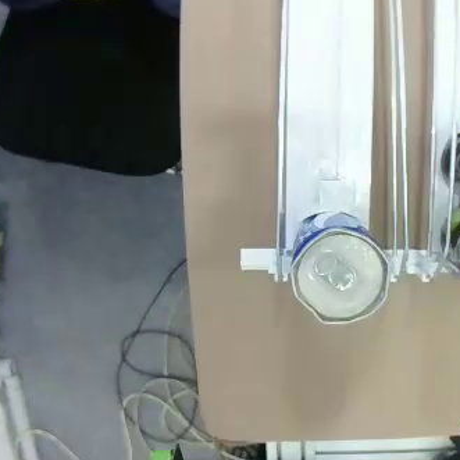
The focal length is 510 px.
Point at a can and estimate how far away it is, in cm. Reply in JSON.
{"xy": [339, 266], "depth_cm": 25.9}
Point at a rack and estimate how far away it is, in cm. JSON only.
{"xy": [327, 34], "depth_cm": 35.1}
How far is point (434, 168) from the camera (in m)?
0.374
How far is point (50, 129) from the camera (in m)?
0.840
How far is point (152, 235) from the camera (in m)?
1.290
